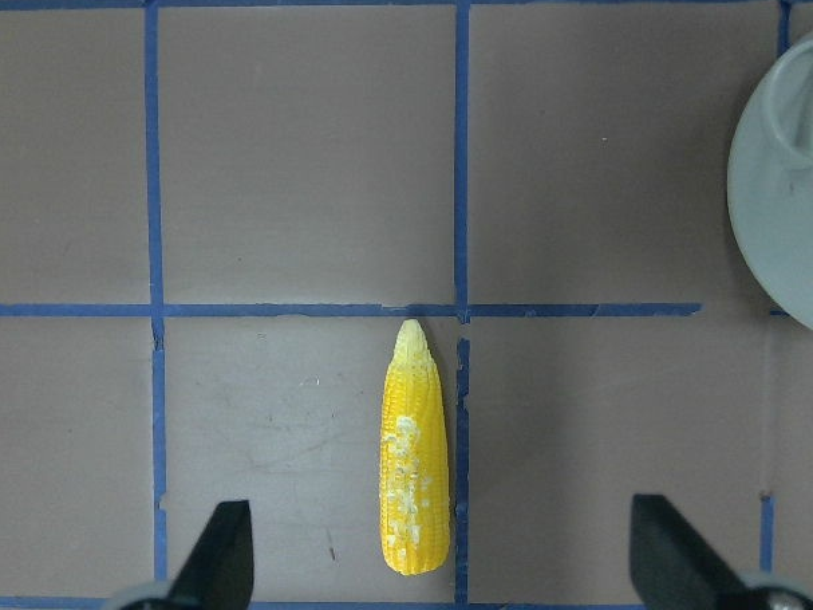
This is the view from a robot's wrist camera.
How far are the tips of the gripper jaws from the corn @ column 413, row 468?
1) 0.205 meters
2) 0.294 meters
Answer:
2)
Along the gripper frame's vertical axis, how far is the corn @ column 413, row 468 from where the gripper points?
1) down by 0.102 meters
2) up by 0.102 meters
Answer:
1)
